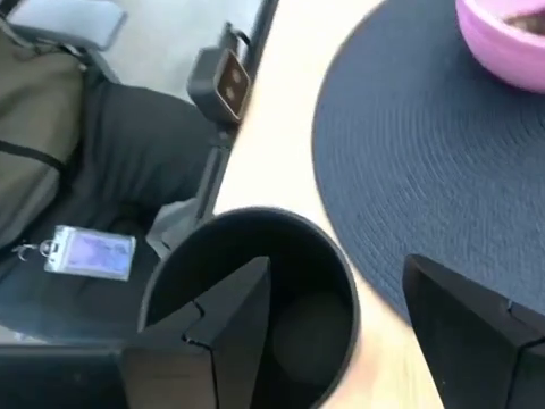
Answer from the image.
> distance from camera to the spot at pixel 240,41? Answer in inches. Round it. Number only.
14
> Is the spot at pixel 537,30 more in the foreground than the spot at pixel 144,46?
Yes.
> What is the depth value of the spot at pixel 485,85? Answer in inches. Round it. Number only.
11
